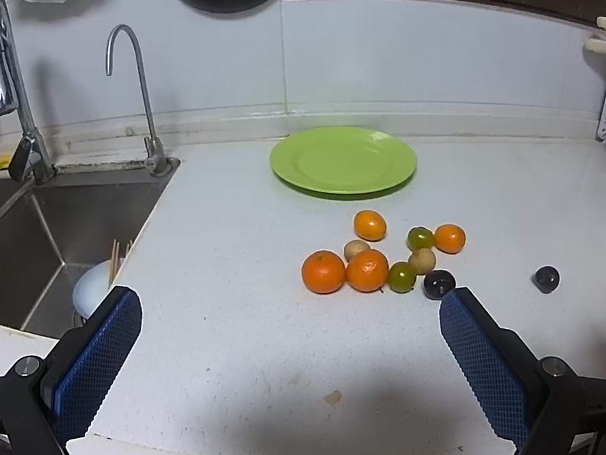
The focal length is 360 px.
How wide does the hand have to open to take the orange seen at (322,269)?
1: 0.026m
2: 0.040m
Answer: 2
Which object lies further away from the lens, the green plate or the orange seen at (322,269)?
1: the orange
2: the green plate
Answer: 2
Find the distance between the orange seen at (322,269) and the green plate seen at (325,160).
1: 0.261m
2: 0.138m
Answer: 1
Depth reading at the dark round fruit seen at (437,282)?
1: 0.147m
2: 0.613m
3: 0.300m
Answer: 3
